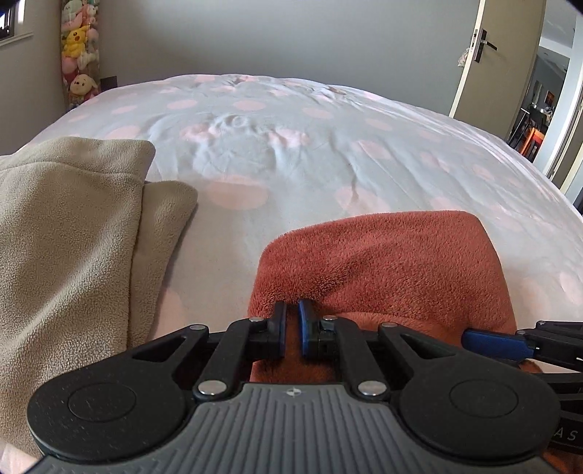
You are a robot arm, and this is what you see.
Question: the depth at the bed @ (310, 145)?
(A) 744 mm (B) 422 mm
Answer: B

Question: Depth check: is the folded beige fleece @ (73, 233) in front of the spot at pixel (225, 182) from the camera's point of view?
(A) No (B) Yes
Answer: B

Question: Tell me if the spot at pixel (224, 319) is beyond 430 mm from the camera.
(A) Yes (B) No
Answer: B

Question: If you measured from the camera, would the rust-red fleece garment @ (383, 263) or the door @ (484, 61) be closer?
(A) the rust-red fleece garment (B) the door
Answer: A

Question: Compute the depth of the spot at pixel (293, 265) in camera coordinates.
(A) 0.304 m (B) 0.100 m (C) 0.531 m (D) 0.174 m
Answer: D

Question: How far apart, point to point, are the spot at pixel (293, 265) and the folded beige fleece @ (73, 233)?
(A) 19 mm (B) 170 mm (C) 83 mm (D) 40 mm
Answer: B

